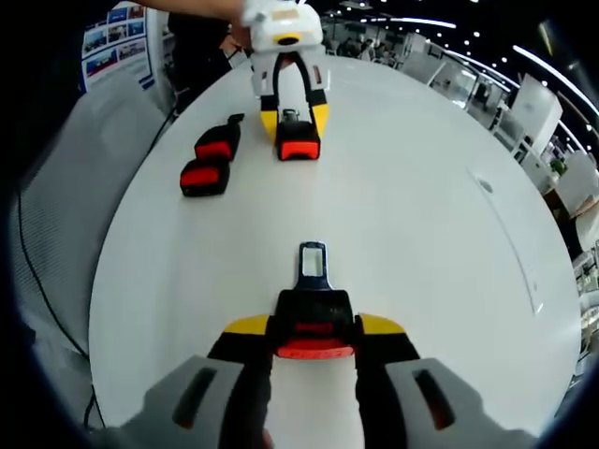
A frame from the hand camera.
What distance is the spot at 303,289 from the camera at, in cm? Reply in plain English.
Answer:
Seen from the camera, the spot at 303,289 lies at a depth of 13.5 cm.
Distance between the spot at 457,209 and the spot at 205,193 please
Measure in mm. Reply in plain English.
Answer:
The real-world distance between the spot at 457,209 and the spot at 205,193 is approximately 307 mm.
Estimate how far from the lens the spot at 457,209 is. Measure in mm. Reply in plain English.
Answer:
The spot at 457,209 appears at a camera distance of 209 mm.
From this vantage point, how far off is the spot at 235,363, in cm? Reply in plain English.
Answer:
From where the picture was taken, the spot at 235,363 is about 5.9 cm away.
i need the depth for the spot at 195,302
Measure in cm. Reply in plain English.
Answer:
In camera coordinates, the spot at 195,302 has a depth of 13.0 cm.
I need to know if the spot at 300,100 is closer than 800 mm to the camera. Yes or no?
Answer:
yes
